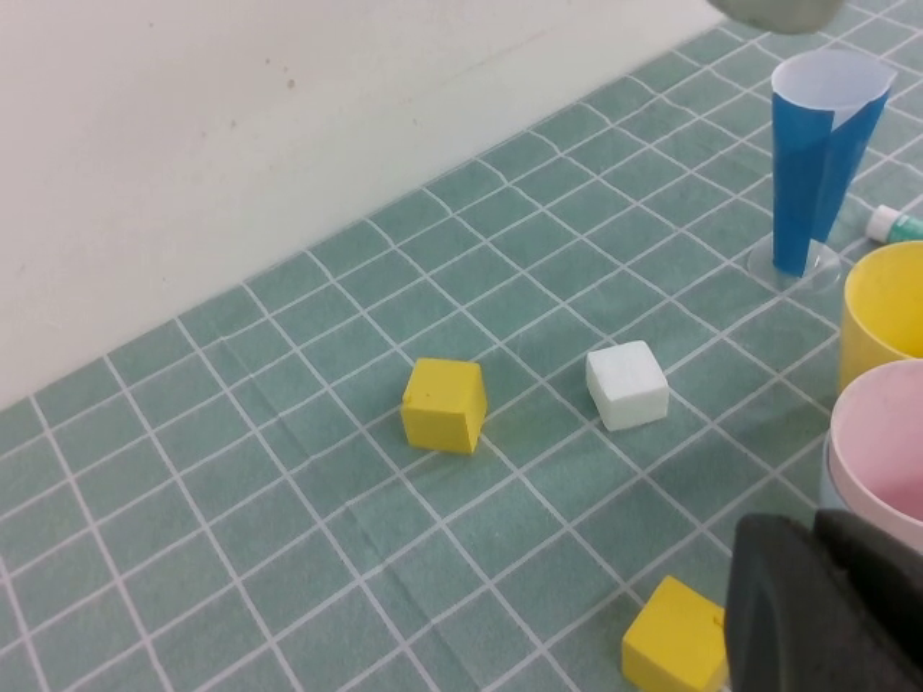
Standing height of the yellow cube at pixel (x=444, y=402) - 3.7 centimeters.
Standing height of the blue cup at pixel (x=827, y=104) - 12.9 centimeters.
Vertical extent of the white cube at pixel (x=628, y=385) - 3.2 centimeters.
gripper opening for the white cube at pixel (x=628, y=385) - 3.8 centimeters.
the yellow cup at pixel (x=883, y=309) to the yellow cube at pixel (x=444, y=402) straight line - 22.1 centimeters.
